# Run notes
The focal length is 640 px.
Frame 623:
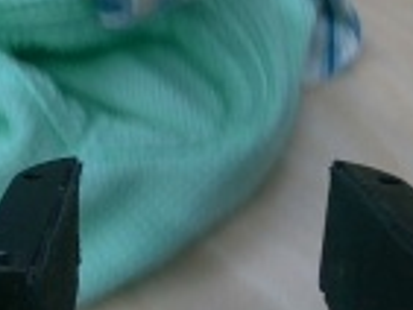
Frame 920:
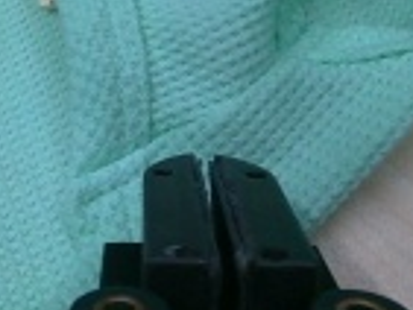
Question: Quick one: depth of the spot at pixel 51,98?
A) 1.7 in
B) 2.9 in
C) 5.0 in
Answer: C) 5.0 in

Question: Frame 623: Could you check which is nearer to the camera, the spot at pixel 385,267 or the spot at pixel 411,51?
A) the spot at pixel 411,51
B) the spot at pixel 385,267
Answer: B) the spot at pixel 385,267

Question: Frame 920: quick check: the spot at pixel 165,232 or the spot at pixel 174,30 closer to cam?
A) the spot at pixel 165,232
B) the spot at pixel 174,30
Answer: A) the spot at pixel 165,232

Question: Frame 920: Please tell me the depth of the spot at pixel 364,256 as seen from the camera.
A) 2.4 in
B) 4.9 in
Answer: B) 4.9 in

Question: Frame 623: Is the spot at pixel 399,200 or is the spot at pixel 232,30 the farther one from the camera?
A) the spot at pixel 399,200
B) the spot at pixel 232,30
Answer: B) the spot at pixel 232,30

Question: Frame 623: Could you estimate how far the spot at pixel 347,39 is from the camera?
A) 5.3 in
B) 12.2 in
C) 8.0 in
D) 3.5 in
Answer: C) 8.0 in

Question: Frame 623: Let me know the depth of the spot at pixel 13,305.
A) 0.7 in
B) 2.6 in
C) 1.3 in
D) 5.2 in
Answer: B) 2.6 in

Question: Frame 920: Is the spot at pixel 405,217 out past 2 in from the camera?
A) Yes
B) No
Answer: A) Yes

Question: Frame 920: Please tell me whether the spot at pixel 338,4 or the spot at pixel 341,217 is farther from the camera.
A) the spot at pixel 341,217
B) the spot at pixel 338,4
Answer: B) the spot at pixel 338,4

